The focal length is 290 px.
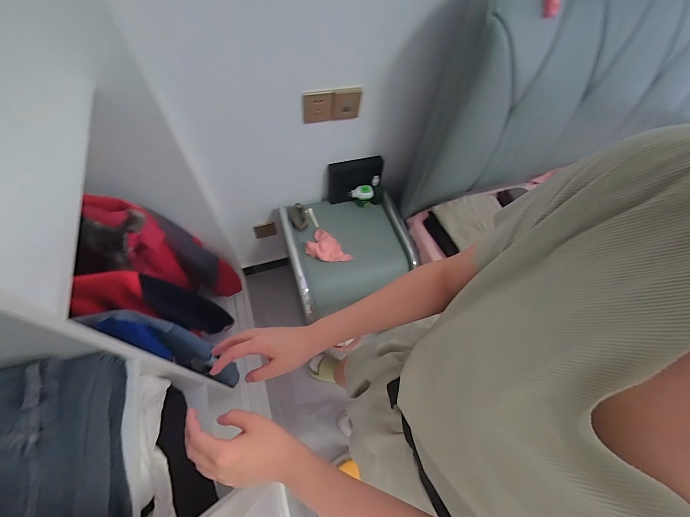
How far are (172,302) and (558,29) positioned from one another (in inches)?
46.56

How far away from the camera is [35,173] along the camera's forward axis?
1.916 ft

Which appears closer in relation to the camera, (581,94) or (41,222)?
(41,222)

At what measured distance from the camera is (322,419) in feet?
6.606

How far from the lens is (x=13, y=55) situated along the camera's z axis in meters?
0.497

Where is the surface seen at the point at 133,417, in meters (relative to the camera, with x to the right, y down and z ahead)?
(-0.354, 0.267, 0.490)

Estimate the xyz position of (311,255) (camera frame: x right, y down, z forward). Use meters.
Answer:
(-0.115, -0.011, 1.016)

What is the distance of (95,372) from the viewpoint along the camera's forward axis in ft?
1.383

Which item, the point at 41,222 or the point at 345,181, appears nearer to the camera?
the point at 41,222

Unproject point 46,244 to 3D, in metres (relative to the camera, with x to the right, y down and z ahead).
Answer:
(-0.640, -0.030, 0.628)

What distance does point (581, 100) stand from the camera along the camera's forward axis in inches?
34.38

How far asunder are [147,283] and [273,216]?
54.8 centimetres

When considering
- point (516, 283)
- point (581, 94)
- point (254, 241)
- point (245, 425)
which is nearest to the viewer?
point (516, 283)

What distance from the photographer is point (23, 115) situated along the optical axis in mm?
535

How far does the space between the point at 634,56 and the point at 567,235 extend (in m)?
1.020

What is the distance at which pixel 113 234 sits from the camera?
2.241 feet

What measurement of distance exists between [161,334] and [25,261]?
0.991ft

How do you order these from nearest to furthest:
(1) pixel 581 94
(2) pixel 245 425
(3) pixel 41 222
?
(2) pixel 245 425
(3) pixel 41 222
(1) pixel 581 94

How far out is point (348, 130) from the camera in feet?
3.121

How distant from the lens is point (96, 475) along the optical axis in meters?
0.366

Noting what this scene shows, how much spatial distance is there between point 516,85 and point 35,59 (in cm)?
102.8

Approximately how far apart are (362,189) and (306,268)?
0.363m
